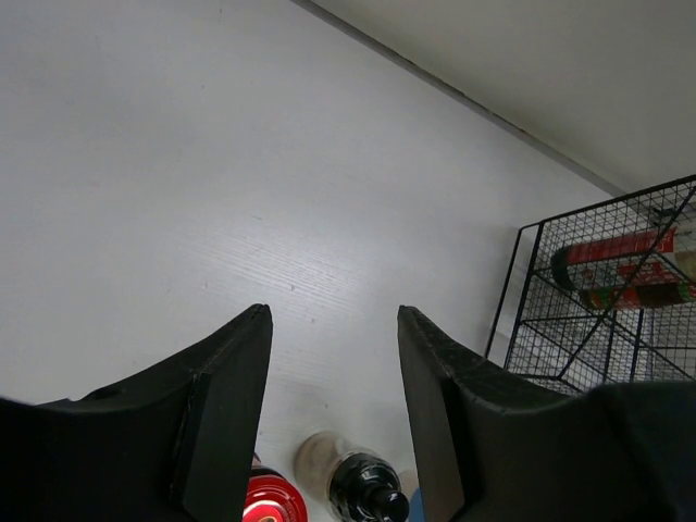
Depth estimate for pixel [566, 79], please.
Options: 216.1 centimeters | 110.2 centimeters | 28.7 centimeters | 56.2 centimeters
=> 56.2 centimeters
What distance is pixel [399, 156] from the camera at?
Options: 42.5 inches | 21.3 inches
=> 21.3 inches
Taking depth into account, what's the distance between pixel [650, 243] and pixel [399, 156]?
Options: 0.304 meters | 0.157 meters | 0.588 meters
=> 0.304 meters
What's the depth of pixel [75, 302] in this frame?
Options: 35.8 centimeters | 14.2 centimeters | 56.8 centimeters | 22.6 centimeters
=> 35.8 centimeters
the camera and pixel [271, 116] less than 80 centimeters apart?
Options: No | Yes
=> Yes
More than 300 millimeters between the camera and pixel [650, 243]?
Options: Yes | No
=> Yes
